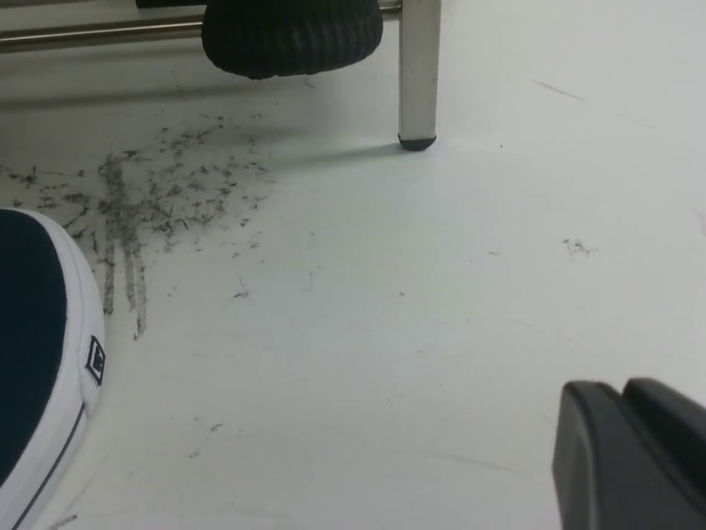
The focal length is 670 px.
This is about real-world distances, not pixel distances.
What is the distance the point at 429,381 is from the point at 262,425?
6.9 centimetres

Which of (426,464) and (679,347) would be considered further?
(679,347)

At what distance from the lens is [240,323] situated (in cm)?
29.8

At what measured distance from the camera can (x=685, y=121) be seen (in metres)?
0.408

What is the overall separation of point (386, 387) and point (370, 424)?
19 millimetres

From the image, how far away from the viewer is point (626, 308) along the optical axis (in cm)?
29.8

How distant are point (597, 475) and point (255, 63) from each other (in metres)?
0.254

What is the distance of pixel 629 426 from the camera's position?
0.097m

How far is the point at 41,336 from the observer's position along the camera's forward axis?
246mm

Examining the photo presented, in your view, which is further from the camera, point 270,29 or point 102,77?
point 102,77

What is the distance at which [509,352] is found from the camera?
0.924 ft

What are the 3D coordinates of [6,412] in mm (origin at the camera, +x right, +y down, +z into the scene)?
(-115, 49, 221)

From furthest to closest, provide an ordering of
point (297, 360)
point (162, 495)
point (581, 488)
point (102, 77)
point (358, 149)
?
1. point (102, 77)
2. point (358, 149)
3. point (297, 360)
4. point (162, 495)
5. point (581, 488)

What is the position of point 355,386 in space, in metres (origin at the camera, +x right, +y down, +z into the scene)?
(0.001, 0.050, 0.271)

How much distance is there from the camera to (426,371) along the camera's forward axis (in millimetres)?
275

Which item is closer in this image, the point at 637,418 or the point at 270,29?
the point at 637,418

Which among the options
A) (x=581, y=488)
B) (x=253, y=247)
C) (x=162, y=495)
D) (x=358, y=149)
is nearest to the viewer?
(x=581, y=488)

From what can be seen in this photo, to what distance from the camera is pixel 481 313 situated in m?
0.298

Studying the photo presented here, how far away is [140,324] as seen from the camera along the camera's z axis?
0.980 feet

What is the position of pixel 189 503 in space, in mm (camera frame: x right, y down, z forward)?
(-58, 85, 236)

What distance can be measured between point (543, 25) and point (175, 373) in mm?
393

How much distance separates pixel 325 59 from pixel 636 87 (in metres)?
0.243

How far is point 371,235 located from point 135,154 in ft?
0.524
